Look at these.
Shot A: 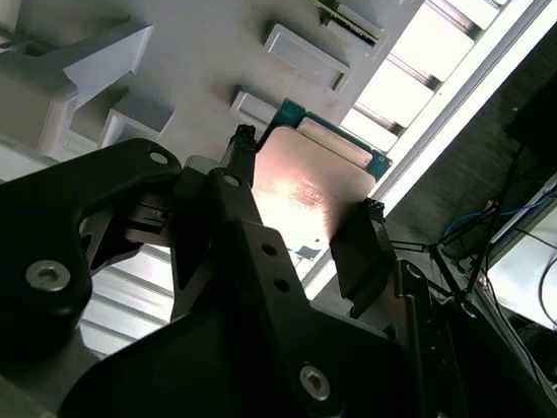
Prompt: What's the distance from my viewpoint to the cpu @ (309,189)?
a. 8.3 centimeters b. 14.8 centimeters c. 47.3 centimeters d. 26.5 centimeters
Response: b. 14.8 centimeters

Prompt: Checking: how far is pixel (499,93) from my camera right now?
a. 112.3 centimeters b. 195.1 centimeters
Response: a. 112.3 centimeters

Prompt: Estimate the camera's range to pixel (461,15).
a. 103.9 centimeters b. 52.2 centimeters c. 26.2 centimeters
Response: c. 26.2 centimeters

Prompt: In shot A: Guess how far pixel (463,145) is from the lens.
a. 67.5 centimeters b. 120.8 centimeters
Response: b. 120.8 centimeters

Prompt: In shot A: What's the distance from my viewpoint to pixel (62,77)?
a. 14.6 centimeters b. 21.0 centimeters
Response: a. 14.6 centimeters

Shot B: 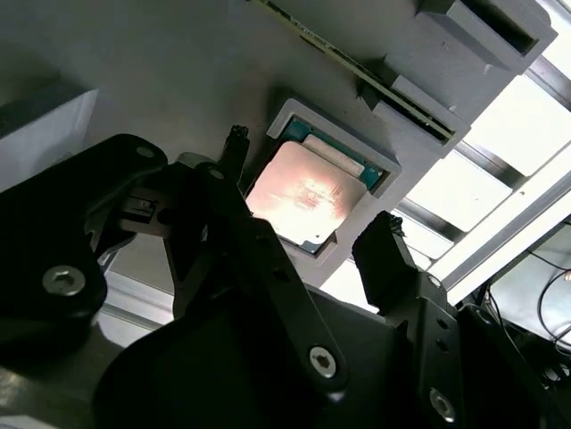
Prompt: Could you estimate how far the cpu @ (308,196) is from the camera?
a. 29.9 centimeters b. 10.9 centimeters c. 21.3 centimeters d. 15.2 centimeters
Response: d. 15.2 centimeters

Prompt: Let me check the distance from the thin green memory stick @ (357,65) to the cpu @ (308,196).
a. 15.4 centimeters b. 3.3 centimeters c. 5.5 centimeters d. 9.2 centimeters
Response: c. 5.5 centimeters

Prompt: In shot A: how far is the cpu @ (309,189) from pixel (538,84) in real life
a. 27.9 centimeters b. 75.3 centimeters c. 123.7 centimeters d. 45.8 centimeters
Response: c. 123.7 centimeters

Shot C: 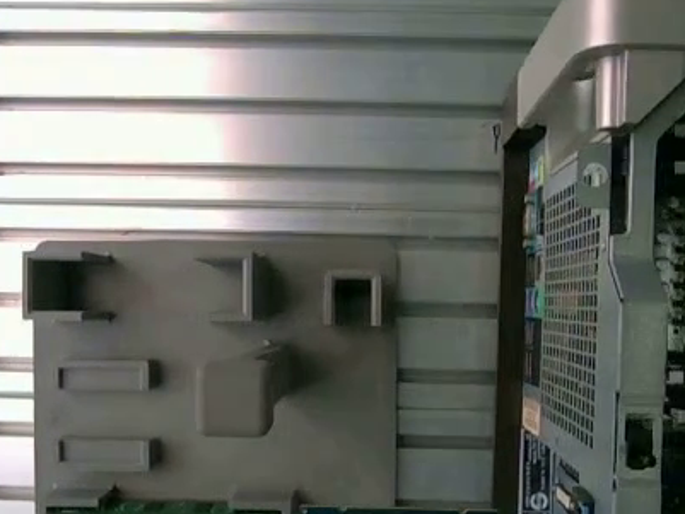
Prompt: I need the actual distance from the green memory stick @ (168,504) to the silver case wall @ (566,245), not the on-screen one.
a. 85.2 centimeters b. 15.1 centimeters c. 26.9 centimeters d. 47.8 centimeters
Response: c. 26.9 centimeters

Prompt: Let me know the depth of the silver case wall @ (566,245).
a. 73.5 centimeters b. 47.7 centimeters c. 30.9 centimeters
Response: c. 30.9 centimeters

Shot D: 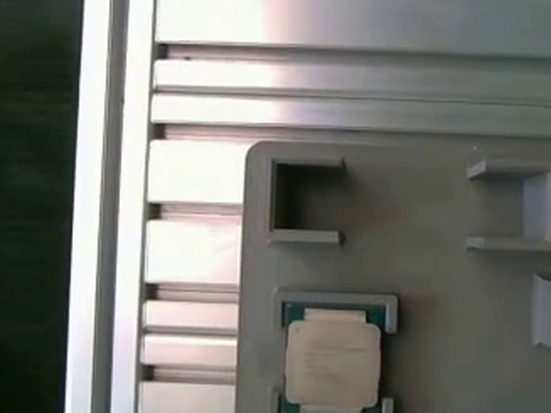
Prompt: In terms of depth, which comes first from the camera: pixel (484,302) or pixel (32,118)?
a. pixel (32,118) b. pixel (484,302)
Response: b. pixel (484,302)

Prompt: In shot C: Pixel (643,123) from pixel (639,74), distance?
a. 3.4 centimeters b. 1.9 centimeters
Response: b. 1.9 centimeters

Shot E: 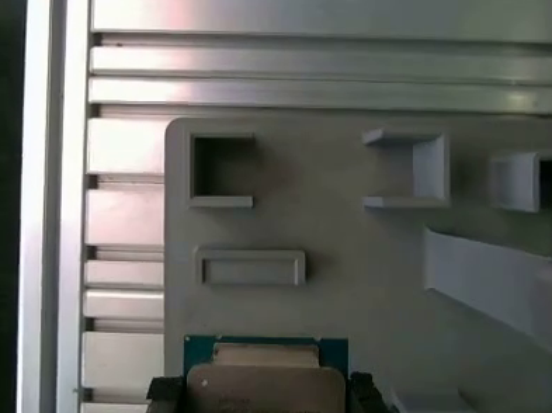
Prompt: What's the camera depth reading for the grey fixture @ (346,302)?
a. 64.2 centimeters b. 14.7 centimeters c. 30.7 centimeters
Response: c. 30.7 centimeters

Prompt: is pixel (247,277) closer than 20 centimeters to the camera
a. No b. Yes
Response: a. No

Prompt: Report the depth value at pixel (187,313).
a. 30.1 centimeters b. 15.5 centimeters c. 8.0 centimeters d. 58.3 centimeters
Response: a. 30.1 centimeters

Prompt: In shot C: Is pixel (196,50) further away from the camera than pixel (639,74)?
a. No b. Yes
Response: b. Yes

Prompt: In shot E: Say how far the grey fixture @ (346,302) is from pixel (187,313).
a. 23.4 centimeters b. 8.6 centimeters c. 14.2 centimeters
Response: b. 8.6 centimeters

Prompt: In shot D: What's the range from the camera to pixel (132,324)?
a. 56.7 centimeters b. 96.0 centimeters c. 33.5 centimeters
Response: c. 33.5 centimeters

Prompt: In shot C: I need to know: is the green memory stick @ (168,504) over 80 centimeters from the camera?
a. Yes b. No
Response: b. No

